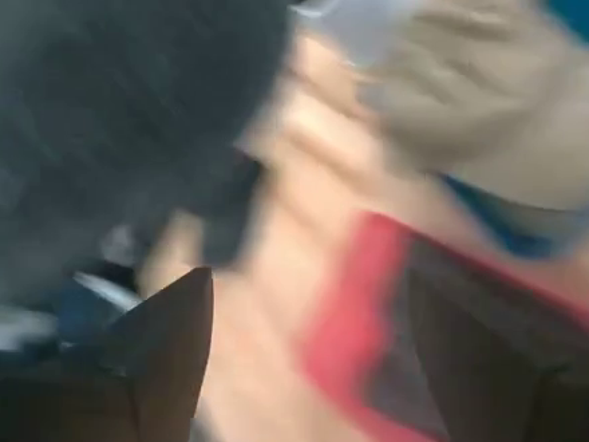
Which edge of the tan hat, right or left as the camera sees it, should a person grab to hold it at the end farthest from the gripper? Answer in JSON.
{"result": "right"}

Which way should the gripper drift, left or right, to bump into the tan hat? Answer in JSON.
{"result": "right"}

